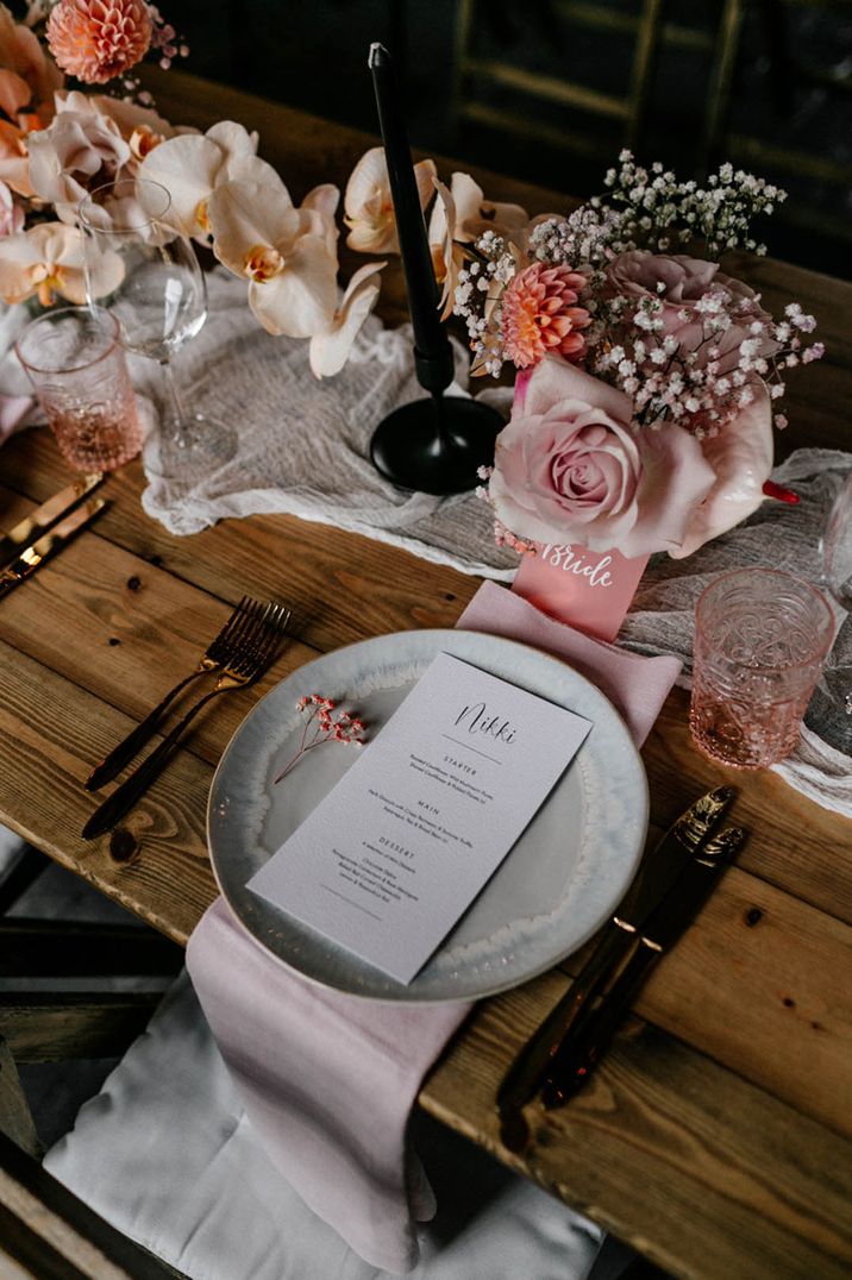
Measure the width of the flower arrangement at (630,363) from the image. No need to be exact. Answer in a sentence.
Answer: The breadth of the flower arrangement at (630,363) is about 219 mm.
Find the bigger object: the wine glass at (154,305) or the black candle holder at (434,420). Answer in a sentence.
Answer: Taking the wine glass at (154,305) and the black candle holder at (434,420) at their real sizes, the bigger is the black candle holder.
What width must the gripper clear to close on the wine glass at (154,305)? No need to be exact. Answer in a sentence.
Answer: Edge to edge, the wine glass at (154,305) spans 78 mm.
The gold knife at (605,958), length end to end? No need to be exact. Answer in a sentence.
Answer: At its longest, the gold knife at (605,958) measures roughly 233 mm.
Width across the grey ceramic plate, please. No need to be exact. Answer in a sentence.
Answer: For the grey ceramic plate, the width is 250 mm.
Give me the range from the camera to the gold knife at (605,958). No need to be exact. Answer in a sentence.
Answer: Relative to the camera, the gold knife at (605,958) sits at a depth of 912 mm.
